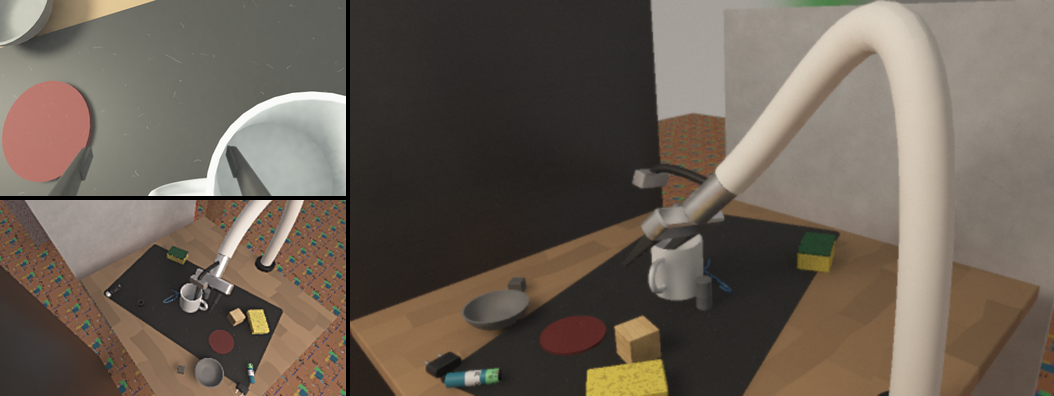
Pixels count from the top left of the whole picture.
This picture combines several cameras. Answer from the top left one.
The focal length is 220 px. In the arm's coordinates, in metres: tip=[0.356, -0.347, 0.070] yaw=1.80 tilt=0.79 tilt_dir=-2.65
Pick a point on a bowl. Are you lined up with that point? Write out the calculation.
Bowl: pixel (21, 19)
Spot straight below the gripper: (182, 149)
Error right in the picture ≈ -0.176 m
Error up in the picture ≈ 0.143 m
Picture right, in the arm's axes = (cos(yaw), sin(yaw)) = (cos(1.80), sin(1.80)) = (-0.227, 0.974)
Picture up, in the arm's axes = (-sin(yaw), cos(yaw)) = (-0.974, -0.227)
Move = error right × picture right + error up × picture up = -0.176 × (-0.227, 0.974) + 0.143 × (-0.974, -0.227) = (-0.099, -0.204) m
Target = tip + move = (0.356, -0.347) + (-0.099, -0.204) = (0.257, -0.551) m
Distance to move = √((-0.099)² + (-0.204)²) = 0.227 m
Lined up (within 0.02 m)? 0.227 ≥ 0.02, so no
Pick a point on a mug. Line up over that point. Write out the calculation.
Mug: pixel (281, 149)
Spot straight below the gripper: (182, 149)
Error right in the picture ≈ 0.075 m
Error up in the picture ≈ 0.000 m
Picture right, in the arm's axes = (cos(yaw), sin(yaw)) = (cos(1.80), sin(1.80)) = (-0.227, 0.974)
Picture up, in the arm's axes = (-sin(yaw), cos(yaw)) = (-0.974, -0.227)
Move = error right × picture right + error up × picture up = 0.075 × (-0.227, 0.974) + 0.000 × (-0.974, -0.227) = (-0.017, 0.073) m
Target = tip + move = (0.356, -0.347) + (-0.017, 0.073) = (0.339, -0.274) m
Distance to move = √((-0.017)² + 0.073²) = 0.075 m
Lined up to begin with (within 0.02 m)? 0.075 ≥ 0.02, so no
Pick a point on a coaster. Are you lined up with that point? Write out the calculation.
Coaster: pixel (46, 130)
Spot straight below the gripper: (182, 149)
Error right in the picture ≈ -0.129 m
Error up in the picture ≈ 0.020 m
Picture right, in the arm's axes = (cos(yaw), sin(yaw)) = (cos(1.80), sin(1.80)) = (-0.227, 0.974)
Picture up, in the arm's axes = (-sin(yaw), cos(yaw)) = (-0.974, -0.227)
Move = error right × picture right + error up × picture up = -0.129 × (-0.227, 0.974) + 0.020 × (-0.974, -0.227) = (0.010, -0.130) m
Target = tip + move = (0.356, -0.347) + (0.010, -0.130) = (0.366, -0.477) m
Distance to move = √(0.010² + (-0.130)²) = 0.130 m
Lined up (within 0.02 m)? 0.130 ≥ 0.02, so no
